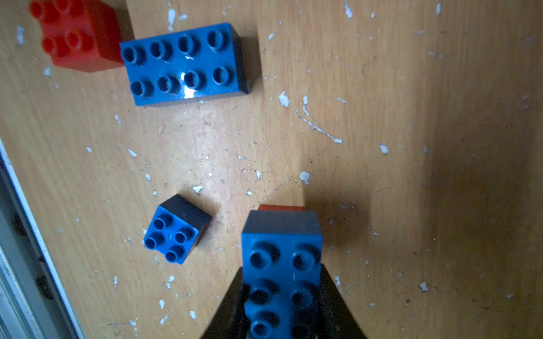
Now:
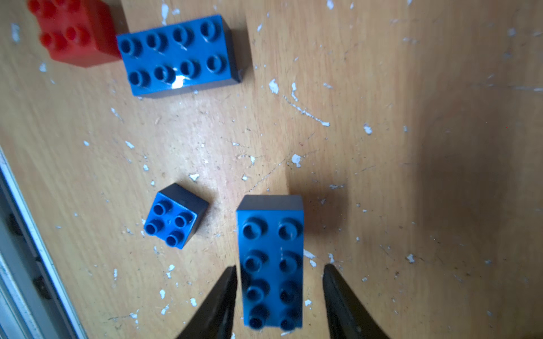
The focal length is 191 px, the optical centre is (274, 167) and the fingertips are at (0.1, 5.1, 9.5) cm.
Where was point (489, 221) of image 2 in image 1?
[515, 253]
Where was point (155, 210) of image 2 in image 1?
[155, 225]
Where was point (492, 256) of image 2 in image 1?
[515, 290]
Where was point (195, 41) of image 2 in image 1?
[202, 50]
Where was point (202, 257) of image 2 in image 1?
[203, 270]
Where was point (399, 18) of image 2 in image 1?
[425, 30]
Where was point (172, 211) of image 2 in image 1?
[173, 226]
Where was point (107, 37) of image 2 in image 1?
[110, 43]
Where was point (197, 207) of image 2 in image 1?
[199, 221]
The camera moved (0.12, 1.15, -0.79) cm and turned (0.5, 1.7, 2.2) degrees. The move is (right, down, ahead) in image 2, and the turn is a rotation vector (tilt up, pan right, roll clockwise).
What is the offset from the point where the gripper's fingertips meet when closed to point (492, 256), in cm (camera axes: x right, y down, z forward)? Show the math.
Same point in image 1: (515, 290)
Lens distortion: small
Without the rotation = (515, 290) rotated by (-0.5, -1.7, -2.2) degrees = (506, 279)
Parallax in y = 279 − 256 = 23 px
Pixels from centre = 279 − 167 = 112 px
Depth = (focal length × move down − pixels from centre × move ahead) ÷ parallax = (191 × 1.15 − 112 × (-0.79)) ÷ 23 = (219.65 − (-88.48)) ÷ 23 = 308.13 ÷ 23 = 13.4 cm
Right of the camera ≈ 15.4 cm
Down from the camera ≈ 5.8 cm
From the fingertips = (right, down, depth) − fingertips = (15.4, 5.8, 13.4) − (0.1, 5.1, 9.5) = (15.3, 0.7, 3.9) cm
Would closing now pinch that exact spot? no
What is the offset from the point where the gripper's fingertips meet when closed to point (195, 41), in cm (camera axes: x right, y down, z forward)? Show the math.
Same point in image 1: (202, 50)
Lens distortion: small
Without the rotation = (202, 50) rotated by (-0.5, -1.7, -2.2) degrees = (191, 54)
Parallax in y = 54 − 41 = 13 px
Pixels from centre = 54 − 167 = -113 px
Depth = (focal length × move down − pixels from centre × move ahead) ÷ parallax = (191 × 1.15 − (-113) × (-0.79)) ÷ 13 = (219.65 − 89.27) ÷ 13 = 130.38 ÷ 13 = 10.0 cm
Right of the camera ≈ -4.2 cm
Down from the camera ≈ -6.2 cm
From the fingertips = (right, down, depth) − fingertips = (-4.2, -6.2, 10.0) − (0.1, 5.1, 9.5) = (-4.3, -11.3, 0.5) cm
Would closing now pinch that exact spot? no
